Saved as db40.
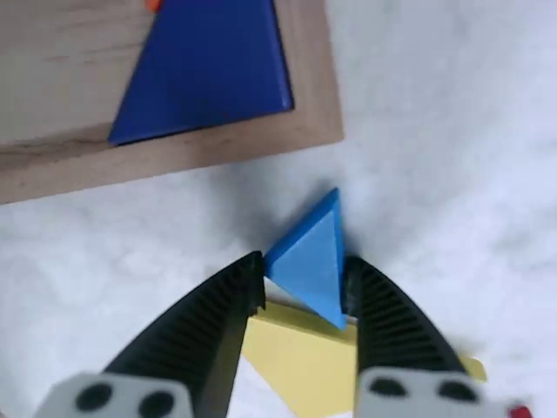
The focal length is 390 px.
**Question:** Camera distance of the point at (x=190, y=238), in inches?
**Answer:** 4.6 inches.

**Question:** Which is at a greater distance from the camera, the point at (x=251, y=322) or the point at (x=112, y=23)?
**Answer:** The point at (x=251, y=322).

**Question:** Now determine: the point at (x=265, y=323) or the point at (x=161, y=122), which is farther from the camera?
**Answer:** The point at (x=265, y=323).

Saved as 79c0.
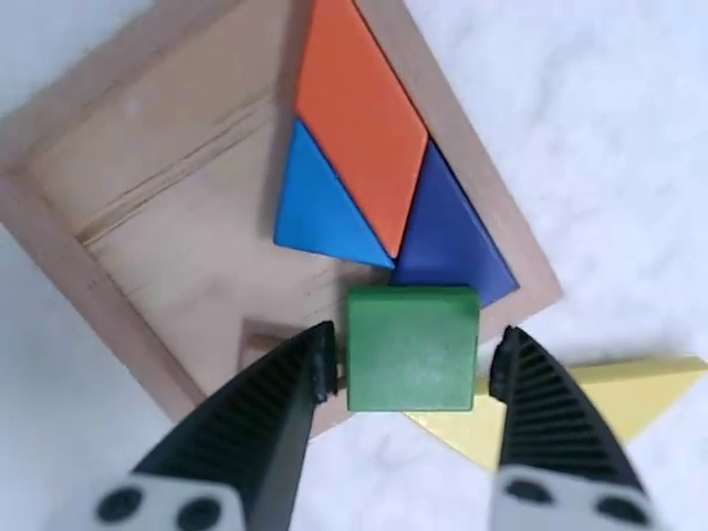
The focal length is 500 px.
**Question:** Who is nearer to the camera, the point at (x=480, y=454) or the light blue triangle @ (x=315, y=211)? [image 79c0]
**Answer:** The light blue triangle @ (x=315, y=211).

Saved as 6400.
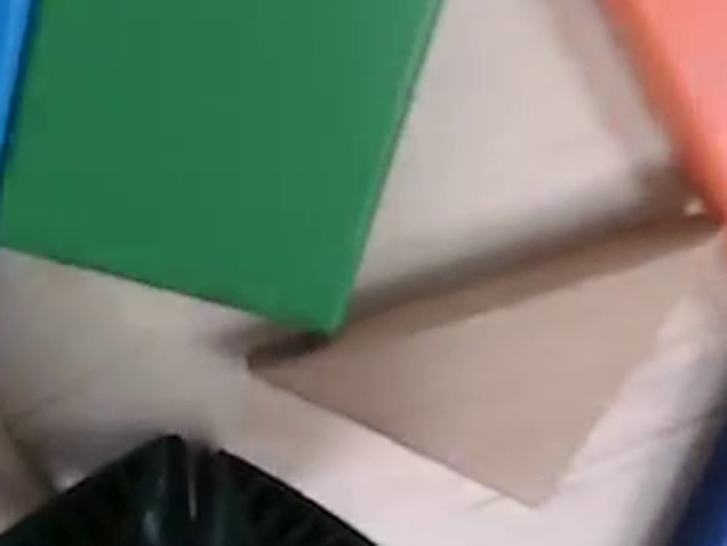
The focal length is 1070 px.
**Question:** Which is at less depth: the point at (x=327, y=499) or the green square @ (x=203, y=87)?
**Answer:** The green square @ (x=203, y=87).

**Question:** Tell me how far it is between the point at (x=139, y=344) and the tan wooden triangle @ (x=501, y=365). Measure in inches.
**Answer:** 1.8 inches.

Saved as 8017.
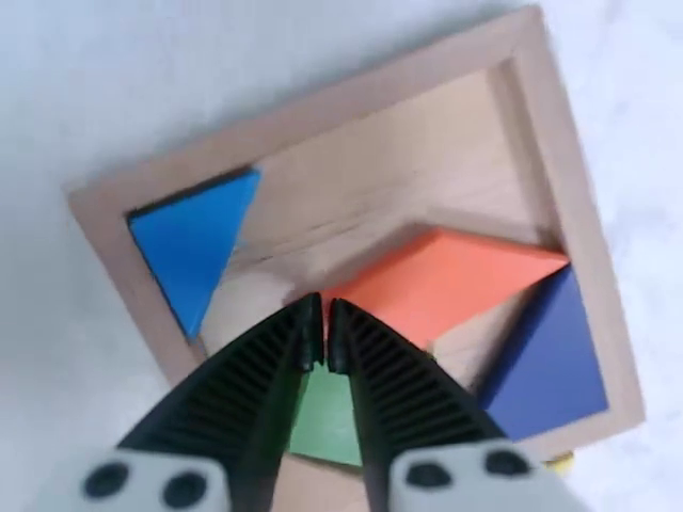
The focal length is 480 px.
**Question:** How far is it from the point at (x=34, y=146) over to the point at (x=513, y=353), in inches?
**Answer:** 5.5 inches.

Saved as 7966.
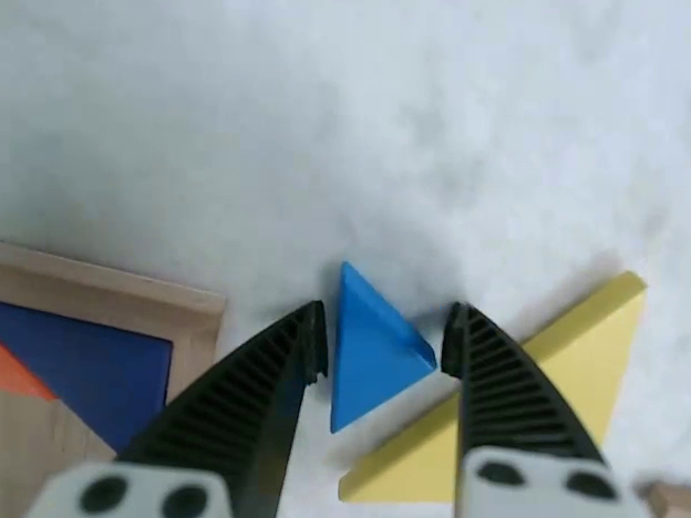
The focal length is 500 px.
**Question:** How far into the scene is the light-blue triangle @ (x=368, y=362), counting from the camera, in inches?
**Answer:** 4.7 inches.

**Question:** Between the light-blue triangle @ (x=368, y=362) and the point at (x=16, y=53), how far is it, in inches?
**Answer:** 3.8 inches.

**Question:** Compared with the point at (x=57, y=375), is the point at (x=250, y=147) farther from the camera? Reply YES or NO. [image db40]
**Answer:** NO.

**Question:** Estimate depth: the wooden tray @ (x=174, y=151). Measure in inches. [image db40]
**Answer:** 3.8 inches.

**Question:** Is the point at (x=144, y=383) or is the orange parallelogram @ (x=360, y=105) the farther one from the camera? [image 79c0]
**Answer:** The point at (x=144, y=383).

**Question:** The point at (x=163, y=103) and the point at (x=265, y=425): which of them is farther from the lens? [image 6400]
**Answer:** The point at (x=265, y=425).

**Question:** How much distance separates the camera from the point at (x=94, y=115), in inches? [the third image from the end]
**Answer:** 4.4 inches.

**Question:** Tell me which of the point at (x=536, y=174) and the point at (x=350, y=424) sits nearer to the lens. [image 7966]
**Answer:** The point at (x=536, y=174).

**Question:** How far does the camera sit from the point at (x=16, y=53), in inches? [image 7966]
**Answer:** 3.8 inches.

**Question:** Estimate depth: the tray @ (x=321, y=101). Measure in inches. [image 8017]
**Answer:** 4.5 inches.

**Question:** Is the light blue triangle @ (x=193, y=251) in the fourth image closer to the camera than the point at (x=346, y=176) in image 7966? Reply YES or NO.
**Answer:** NO.

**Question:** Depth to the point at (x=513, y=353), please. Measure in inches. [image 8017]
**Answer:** 5.5 inches.

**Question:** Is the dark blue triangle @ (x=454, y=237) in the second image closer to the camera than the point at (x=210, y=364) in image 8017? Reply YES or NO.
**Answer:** NO.

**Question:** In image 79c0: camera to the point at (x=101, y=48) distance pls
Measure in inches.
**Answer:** 4.8 inches.

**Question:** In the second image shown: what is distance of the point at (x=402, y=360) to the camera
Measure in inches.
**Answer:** 5.4 inches.

